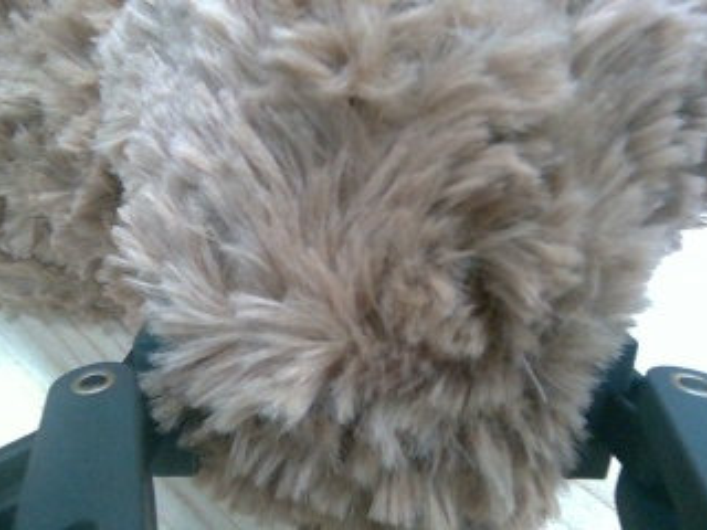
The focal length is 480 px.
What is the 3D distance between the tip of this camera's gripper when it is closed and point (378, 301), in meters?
0.049

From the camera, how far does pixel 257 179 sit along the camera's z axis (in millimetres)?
65

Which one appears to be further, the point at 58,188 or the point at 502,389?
the point at 58,188

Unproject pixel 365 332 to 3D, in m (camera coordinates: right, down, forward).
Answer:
(0.002, 0.009, 0.065)

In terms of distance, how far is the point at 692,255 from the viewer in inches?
7.58

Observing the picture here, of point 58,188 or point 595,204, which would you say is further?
point 58,188

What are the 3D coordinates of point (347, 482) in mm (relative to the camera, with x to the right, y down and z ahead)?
(-1, 31, 69)

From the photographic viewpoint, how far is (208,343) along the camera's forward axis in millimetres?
67

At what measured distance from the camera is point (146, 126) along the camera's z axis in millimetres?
75

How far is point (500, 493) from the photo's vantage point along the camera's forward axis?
6.7 centimetres

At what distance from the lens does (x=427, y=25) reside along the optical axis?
0.201 ft

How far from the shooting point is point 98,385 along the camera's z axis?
2.68 inches

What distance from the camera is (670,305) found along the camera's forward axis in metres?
0.173

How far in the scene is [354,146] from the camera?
63 mm

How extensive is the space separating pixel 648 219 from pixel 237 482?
70mm

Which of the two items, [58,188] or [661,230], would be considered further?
[58,188]

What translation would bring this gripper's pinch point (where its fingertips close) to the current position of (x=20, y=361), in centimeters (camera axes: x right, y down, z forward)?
(-9.9, 2.2, 2.2)

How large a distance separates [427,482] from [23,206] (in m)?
0.111

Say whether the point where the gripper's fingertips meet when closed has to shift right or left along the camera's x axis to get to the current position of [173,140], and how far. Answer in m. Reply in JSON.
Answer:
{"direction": "left", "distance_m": 0.028}

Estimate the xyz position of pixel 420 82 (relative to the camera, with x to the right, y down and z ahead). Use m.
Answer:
(0.008, -0.023, 0.061)

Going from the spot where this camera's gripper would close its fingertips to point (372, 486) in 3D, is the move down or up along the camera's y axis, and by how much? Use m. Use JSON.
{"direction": "down", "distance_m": 0.025}

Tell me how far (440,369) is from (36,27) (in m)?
0.113

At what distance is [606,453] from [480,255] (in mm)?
42

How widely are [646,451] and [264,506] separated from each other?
0.182 feet

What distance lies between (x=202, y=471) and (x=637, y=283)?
0.069 meters
